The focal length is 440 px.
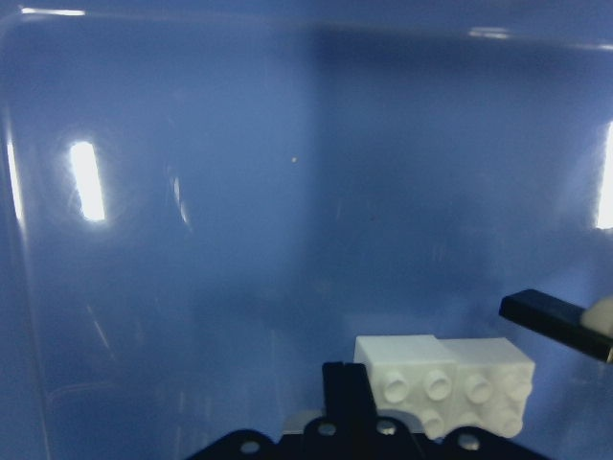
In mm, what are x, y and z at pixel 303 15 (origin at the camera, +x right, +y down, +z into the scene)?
(-2, -66, 135)

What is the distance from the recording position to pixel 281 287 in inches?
6.32

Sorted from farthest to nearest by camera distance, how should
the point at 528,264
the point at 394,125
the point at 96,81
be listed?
the point at 528,264, the point at 394,125, the point at 96,81

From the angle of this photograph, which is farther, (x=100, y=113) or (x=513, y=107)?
(x=513, y=107)

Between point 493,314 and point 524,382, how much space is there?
29 millimetres

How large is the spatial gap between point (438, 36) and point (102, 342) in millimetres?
153

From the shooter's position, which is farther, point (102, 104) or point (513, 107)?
point (513, 107)

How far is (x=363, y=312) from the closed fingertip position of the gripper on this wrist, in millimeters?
29

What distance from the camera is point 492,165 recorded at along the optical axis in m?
0.164

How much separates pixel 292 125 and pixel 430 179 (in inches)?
2.12

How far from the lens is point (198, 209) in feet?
0.484

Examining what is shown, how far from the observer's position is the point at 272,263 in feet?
0.516

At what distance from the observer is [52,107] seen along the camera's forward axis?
0.429ft

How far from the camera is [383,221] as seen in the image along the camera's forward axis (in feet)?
0.530

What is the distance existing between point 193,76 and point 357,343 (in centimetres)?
11.0

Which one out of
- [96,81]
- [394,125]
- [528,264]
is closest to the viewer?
[96,81]

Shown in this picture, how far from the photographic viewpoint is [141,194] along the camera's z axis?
142mm

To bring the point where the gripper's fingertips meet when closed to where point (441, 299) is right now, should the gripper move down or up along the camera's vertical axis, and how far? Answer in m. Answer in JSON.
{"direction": "up", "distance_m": 0.031}

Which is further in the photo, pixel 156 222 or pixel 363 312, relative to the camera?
pixel 363 312

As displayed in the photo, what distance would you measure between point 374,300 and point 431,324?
27 mm

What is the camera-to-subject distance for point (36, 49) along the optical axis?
125 millimetres

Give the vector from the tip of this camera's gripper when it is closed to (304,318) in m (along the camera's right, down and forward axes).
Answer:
(-0.014, -0.025, 0.005)

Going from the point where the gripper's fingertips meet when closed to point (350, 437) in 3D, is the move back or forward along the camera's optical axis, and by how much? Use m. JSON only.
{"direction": "back", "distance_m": 0.050}

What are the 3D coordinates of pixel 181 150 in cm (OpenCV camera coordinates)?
(-4.1, -2.6, 14.1)

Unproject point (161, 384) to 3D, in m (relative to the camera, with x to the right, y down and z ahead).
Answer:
(-0.054, 0.055, 0.161)

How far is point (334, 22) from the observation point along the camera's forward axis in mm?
138

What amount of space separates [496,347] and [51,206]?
0.547 ft
